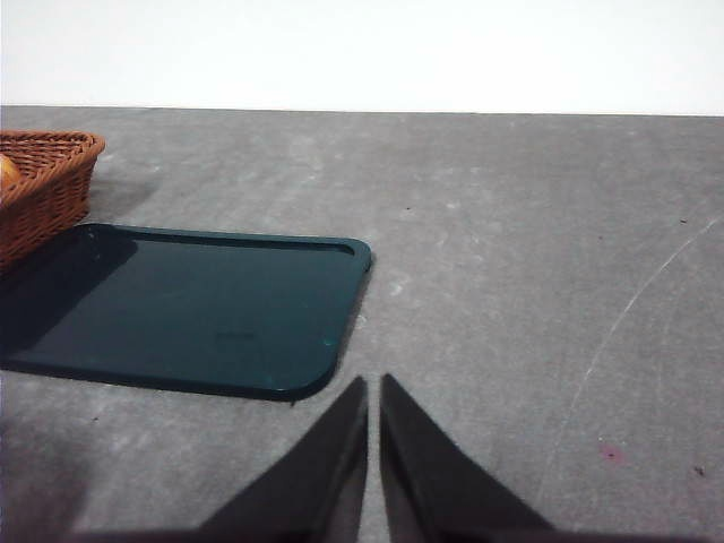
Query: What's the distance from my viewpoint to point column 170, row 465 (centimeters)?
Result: About 24.5cm.
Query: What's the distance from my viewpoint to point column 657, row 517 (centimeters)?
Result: About 21.3cm.
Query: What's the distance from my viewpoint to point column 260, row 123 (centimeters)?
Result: About 69.1cm.
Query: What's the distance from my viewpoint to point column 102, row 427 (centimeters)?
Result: About 26.7cm.
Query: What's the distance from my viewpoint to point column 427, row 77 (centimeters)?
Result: About 67.4cm.
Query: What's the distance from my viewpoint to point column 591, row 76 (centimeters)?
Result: About 63.6cm.
